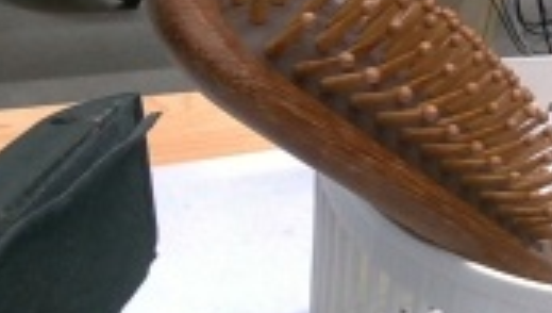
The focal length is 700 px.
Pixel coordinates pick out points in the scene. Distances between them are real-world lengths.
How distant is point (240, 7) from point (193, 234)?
7.32 inches

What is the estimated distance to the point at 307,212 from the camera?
0.32m

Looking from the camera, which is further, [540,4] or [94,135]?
[540,4]

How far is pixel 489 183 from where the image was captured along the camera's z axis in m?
0.15

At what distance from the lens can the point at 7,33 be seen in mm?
1718

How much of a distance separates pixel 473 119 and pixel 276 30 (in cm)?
4.9

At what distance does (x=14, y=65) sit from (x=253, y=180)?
138.6cm

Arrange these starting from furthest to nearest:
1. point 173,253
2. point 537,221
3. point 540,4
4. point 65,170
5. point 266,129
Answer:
1. point 540,4
2. point 173,253
3. point 537,221
4. point 266,129
5. point 65,170

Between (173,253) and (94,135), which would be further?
(173,253)

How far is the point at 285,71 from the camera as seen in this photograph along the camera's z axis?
0.13 meters

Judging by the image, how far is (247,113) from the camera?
12.6 centimetres

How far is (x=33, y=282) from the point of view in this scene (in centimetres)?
6.9

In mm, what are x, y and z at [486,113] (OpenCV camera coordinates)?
(48, -10, 152)

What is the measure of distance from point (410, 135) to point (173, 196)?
0.20 meters

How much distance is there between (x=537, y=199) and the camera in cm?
15.9

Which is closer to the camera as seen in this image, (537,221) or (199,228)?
(537,221)

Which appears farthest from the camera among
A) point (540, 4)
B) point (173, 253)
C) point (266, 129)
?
point (540, 4)

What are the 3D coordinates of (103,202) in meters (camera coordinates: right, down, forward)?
(-0.018, 0.005, 0.081)

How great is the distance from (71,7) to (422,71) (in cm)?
182.4

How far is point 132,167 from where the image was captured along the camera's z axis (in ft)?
0.28

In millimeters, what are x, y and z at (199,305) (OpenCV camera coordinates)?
(-27, 55, 277)

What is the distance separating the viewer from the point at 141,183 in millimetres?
90
